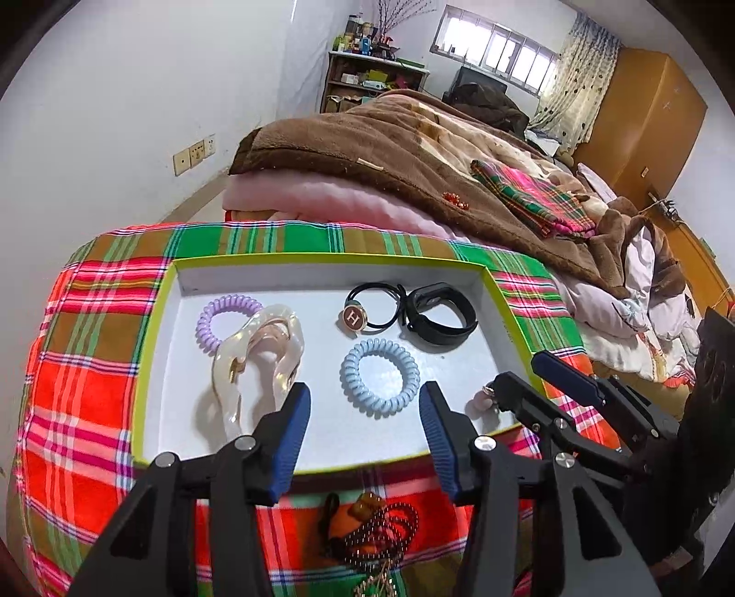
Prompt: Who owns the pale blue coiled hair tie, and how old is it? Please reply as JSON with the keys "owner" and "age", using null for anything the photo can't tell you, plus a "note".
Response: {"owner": null, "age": null, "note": "The photo can't show who owns the hair tie or how old it is."}

Prompt: Tell me the distance from the camera to the tray near <152, 331>.
Response: Roughly 14.8 centimeters.

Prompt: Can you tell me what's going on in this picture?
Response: Black gripper fingers reach toward a shallow white tray of hair accessories and a black band on a plaid cloth, with a bed covered in a brown blanket behind it.

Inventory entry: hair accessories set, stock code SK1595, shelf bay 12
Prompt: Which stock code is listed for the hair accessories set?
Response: The stock code listed is SK1595.

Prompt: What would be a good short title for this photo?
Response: Hair Accessories in a Bedroom

Prompt: Please tell me the depth of point <390, 491> as seen from the camera.
Response: 15.2 centimeters.

